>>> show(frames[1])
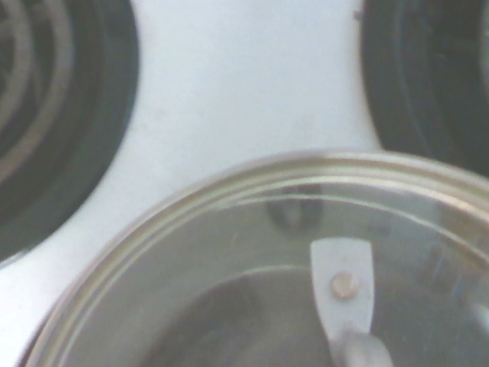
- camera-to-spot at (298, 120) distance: 30.3 centimeters.
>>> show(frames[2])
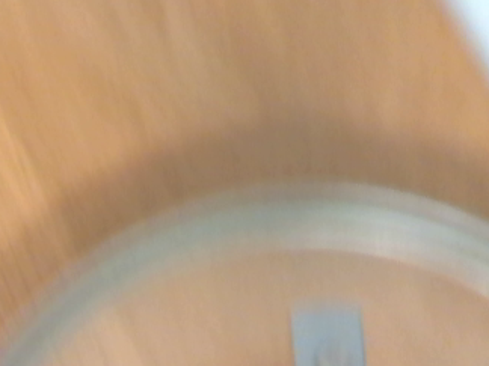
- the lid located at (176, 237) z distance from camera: 21.3 centimeters.
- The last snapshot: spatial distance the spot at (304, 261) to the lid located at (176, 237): 3.1 centimeters.
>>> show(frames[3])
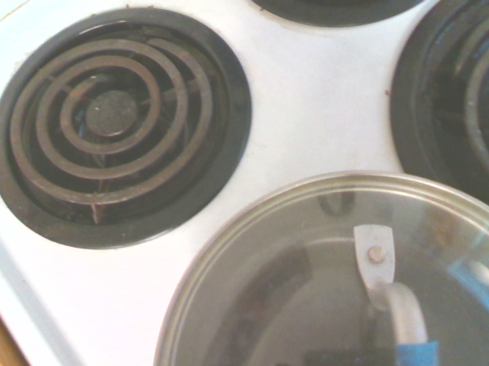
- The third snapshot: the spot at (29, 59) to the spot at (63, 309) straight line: 18.4 centimeters.
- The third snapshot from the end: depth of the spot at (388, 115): 29.5 centimeters.
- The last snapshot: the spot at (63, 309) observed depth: 28.1 centimeters.
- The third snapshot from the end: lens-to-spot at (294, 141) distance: 30.1 centimeters.
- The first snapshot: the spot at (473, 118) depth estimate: 29.3 centimeters.
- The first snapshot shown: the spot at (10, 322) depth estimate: 28.6 centimeters.
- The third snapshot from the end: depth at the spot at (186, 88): 30.6 centimeters.
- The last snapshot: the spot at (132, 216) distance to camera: 29.1 centimeters.
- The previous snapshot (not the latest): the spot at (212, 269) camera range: 21.3 centimeters.
